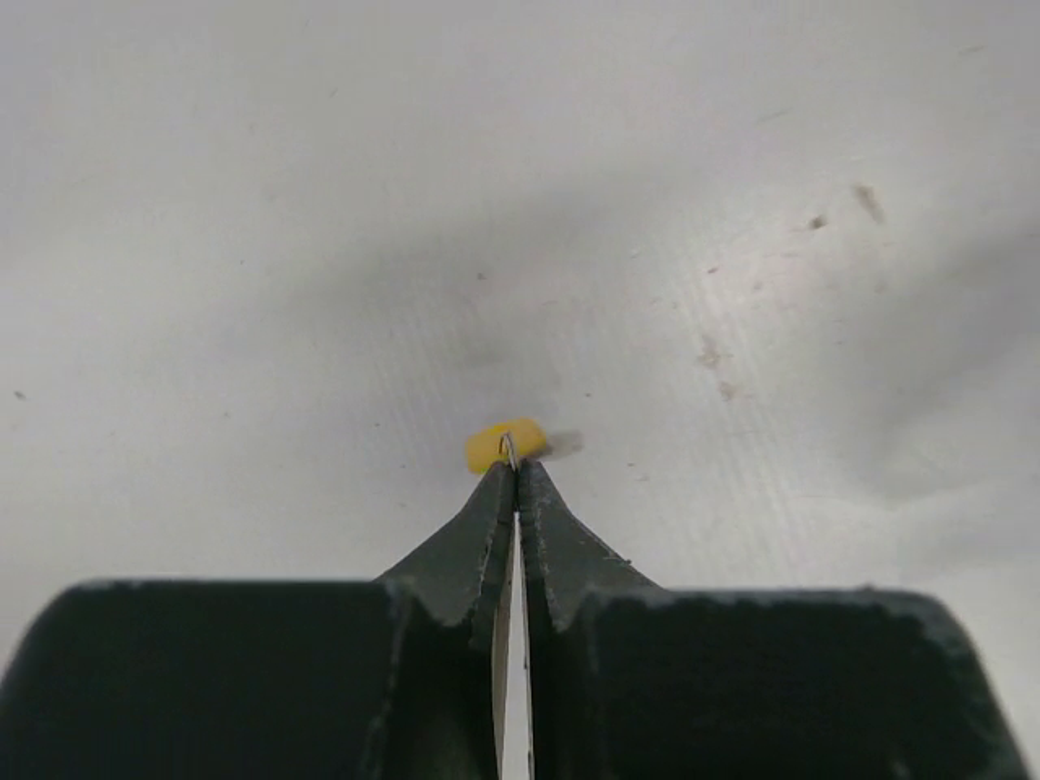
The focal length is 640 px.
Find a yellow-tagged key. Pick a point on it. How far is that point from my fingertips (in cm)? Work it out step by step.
Where the fingertips would meet: pixel (521, 473), depth: about 14.9 cm
Yellow-tagged key: pixel (485, 447), depth: about 22.7 cm
Forward = object depth - fingertip depth = 22.7 - 14.9 = 7.8 cm
Right of the fingertips: about -1.3 cm
Down from the fingertips: about 0.0 cm
Straight-line distance = sqrt(forward^2 + right^2 + down^2) = sqrt(7.8^2 + (-1.3)^2 + 0.0^2) = 7.9 cm
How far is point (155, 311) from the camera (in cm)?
23.9
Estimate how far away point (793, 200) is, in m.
0.202
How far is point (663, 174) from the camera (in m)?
0.206
